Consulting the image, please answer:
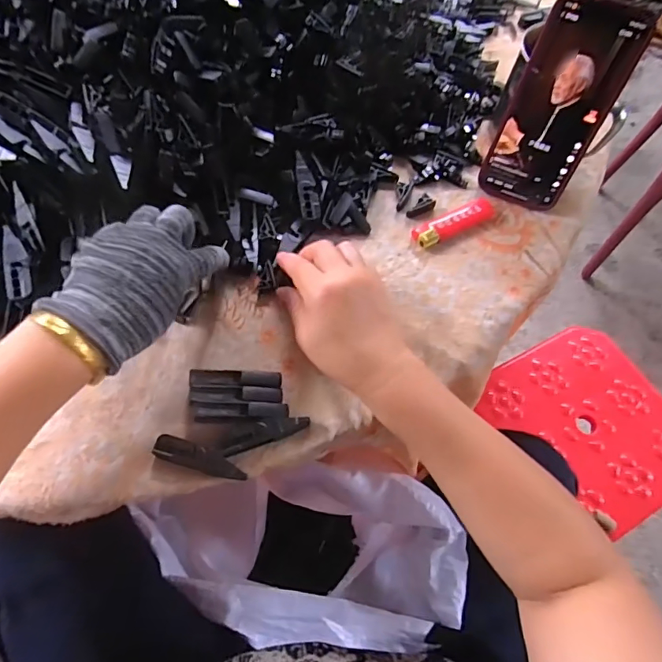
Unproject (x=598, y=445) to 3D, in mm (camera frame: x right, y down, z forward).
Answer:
(375, 161, 650)

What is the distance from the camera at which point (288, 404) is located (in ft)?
1.14

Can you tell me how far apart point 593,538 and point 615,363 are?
1.529ft

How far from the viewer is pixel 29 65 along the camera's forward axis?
368 mm

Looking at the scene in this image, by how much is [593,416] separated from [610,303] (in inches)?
23.89

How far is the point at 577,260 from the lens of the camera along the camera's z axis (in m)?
1.20

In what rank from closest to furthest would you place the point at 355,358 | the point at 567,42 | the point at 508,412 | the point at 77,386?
the point at 77,386
the point at 355,358
the point at 567,42
the point at 508,412

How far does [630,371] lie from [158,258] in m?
0.70

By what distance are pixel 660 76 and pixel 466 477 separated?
170.3 centimetres

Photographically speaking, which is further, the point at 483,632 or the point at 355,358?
the point at 483,632

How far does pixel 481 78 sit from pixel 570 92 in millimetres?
135

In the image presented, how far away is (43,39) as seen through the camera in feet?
1.22

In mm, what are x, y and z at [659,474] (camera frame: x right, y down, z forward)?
(440, 192, 622)

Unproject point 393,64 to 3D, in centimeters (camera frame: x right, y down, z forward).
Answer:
(6.0, -25.4, 44.2)

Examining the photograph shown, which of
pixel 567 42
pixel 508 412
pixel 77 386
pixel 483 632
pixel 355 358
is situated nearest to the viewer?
pixel 77 386

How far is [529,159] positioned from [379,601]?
1.652 feet

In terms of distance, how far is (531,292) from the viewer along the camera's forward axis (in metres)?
0.40

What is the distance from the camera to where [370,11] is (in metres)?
0.44

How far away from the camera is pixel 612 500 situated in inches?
24.23

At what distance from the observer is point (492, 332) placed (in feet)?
1.26

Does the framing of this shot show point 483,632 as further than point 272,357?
Yes

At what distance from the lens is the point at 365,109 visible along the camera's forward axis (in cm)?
44.1

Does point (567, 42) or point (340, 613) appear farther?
point (340, 613)
